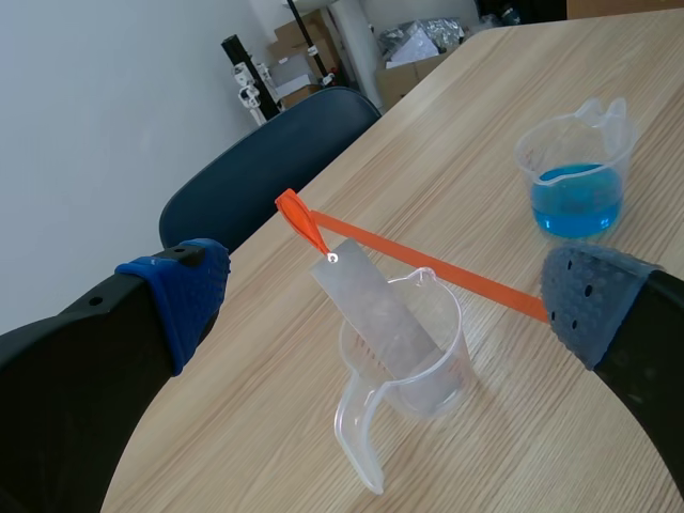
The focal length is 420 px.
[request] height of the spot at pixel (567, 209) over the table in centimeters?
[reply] Its height is 4.2 centimeters.
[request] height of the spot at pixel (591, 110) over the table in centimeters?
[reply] Its height is 8.1 centimeters.
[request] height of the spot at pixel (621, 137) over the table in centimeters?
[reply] Its height is 7.2 centimeters.
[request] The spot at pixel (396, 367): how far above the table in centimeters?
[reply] Its height is 4.7 centimeters.
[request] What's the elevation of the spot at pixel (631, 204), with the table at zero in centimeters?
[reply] Its height is 0.0 centimeters.
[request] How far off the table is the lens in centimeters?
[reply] The camera is at 32.3 centimeters.
